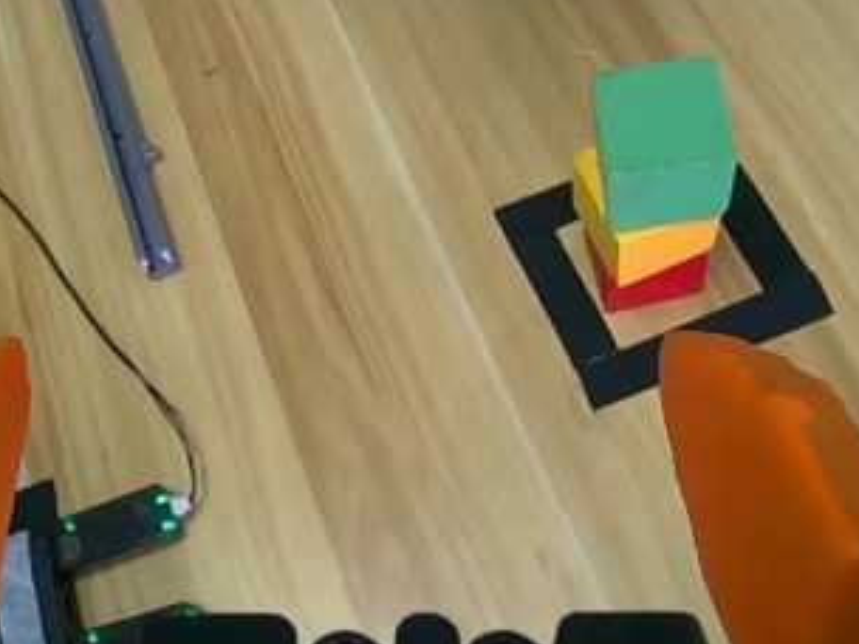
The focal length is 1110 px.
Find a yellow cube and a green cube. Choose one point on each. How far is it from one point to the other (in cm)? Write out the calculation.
Yellow cube: pixel (645, 252), depth ~ 39.7 cm
Green cube: pixel (662, 111), depth ~ 35.8 cm
Gap in the image plane ~ 4.4 cm
Depth gap = 39.7 - 35.8 = 3.9 cm
Straight-line distance = sqrt(gap in the image plane**2 + depth gap**2) = sqrt(4.4**2 + 3.9**2) = 5.9 cm
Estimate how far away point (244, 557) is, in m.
0.461
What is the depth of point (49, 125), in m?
0.577
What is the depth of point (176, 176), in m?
0.544
